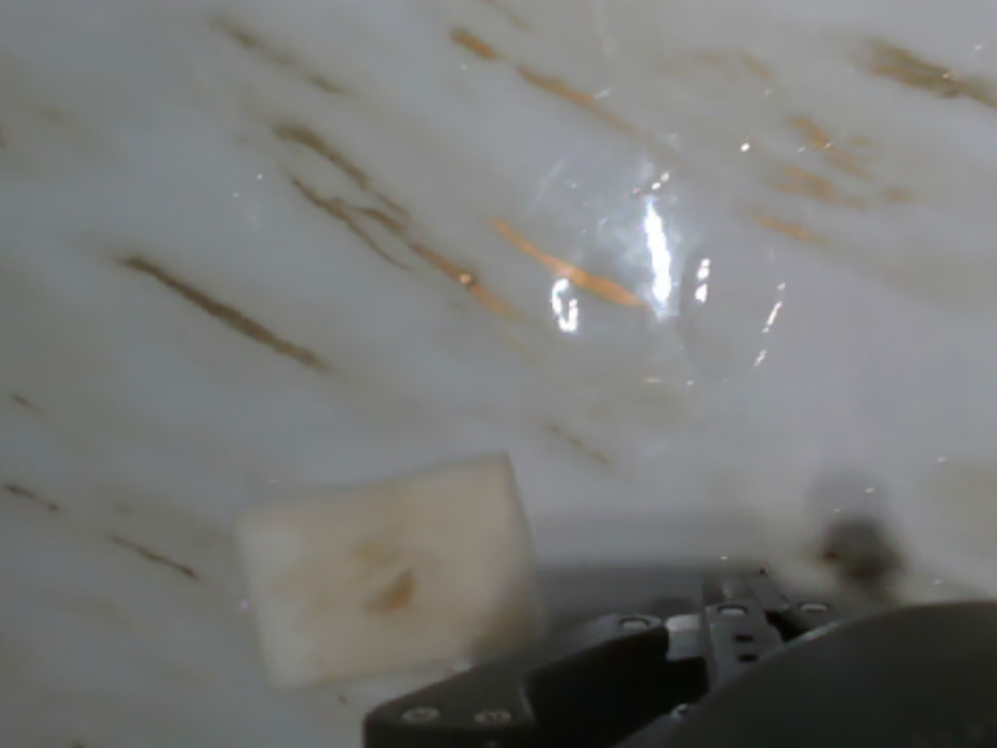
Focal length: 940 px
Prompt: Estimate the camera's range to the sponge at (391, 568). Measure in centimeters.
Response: 33 cm

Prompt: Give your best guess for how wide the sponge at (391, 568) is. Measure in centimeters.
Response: 7 cm

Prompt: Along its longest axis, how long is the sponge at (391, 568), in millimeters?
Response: 99 mm

